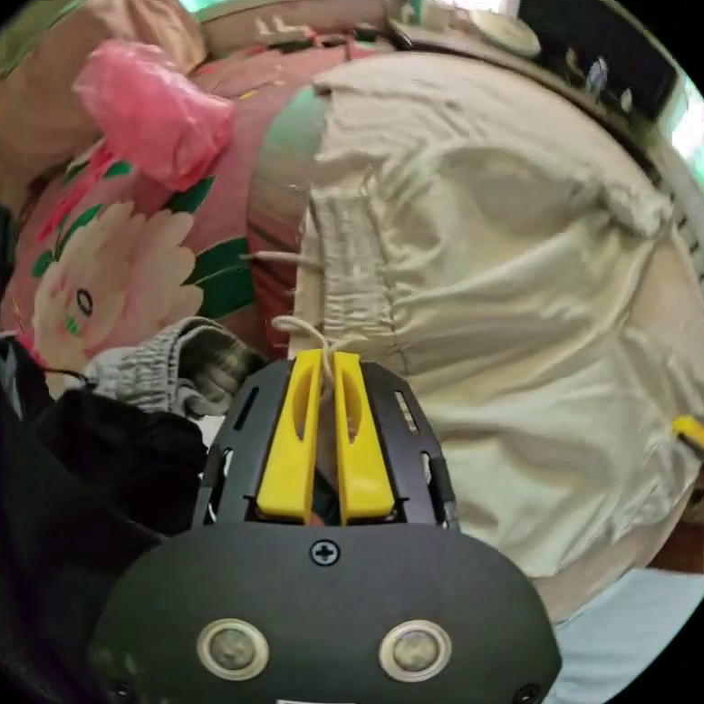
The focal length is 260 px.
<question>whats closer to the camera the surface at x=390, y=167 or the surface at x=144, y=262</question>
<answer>the surface at x=390, y=167</answer>
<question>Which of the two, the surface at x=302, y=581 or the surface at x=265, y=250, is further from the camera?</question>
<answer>the surface at x=265, y=250</answer>
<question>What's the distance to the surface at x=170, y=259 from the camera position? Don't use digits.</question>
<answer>fourteen inches</answer>
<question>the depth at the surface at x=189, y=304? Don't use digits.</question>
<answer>thirteen inches</answer>
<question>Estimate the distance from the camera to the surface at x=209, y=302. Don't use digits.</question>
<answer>thirteen inches</answer>
